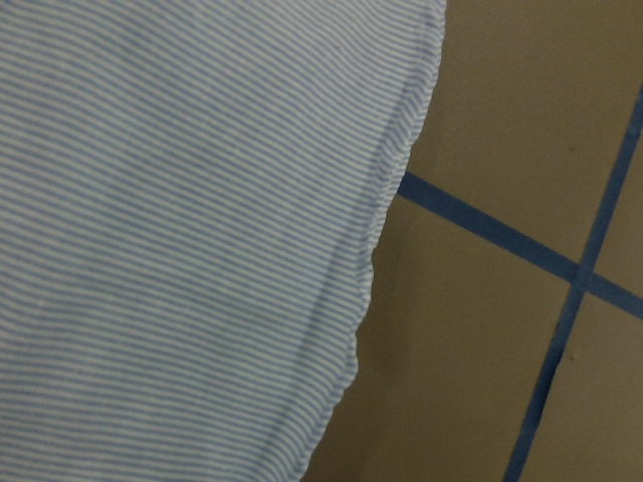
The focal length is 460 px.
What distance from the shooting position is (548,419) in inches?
8.64

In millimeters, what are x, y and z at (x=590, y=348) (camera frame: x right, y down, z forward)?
(131, 54, 227)

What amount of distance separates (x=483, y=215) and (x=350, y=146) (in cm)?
7.0

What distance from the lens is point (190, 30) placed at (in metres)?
0.138

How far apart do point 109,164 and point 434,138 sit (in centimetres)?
11.9

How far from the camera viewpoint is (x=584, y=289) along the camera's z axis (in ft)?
0.731

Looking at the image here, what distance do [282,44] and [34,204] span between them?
0.088 metres

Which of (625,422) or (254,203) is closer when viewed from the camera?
(254,203)

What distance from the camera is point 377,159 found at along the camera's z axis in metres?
0.167

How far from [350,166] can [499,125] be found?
7.6 centimetres

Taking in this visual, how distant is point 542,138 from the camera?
0.676 ft

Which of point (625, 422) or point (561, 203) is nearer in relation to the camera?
point (561, 203)

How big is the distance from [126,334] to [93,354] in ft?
0.033

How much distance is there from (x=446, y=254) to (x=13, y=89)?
15.6 cm

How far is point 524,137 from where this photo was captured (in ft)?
0.664

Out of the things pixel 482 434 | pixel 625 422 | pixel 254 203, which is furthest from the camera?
pixel 625 422

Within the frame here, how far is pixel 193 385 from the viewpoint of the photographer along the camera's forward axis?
14.8cm

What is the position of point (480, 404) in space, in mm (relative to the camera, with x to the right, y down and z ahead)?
(69, 72, 203)

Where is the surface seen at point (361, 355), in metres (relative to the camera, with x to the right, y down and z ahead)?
(0.015, 0.045, 0.178)

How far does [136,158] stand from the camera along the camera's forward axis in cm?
13.7

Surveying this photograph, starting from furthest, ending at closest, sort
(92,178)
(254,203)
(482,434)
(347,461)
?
(482,434)
(347,461)
(254,203)
(92,178)

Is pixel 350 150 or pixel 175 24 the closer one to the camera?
pixel 175 24

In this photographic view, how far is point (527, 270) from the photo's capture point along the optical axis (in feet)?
0.683
